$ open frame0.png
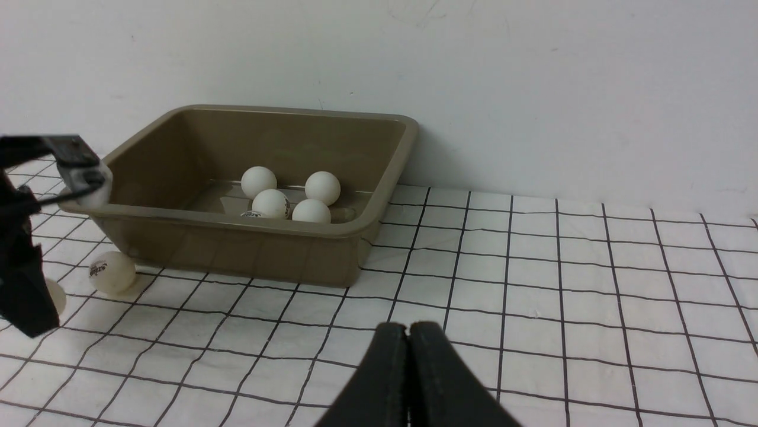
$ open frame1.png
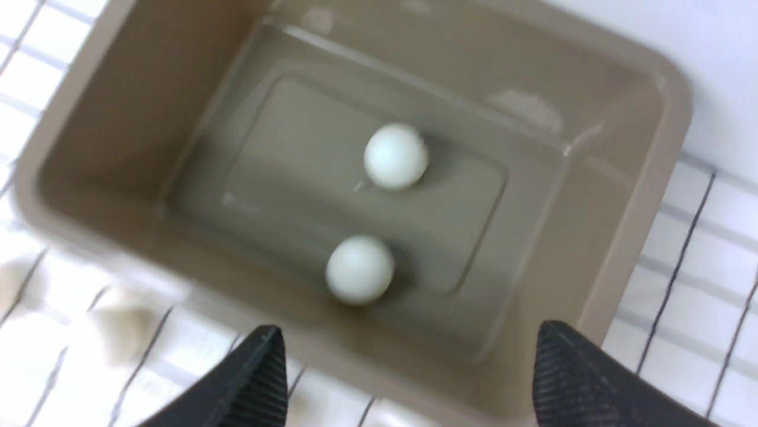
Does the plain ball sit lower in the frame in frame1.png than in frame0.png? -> yes
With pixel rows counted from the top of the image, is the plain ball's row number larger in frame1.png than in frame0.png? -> yes
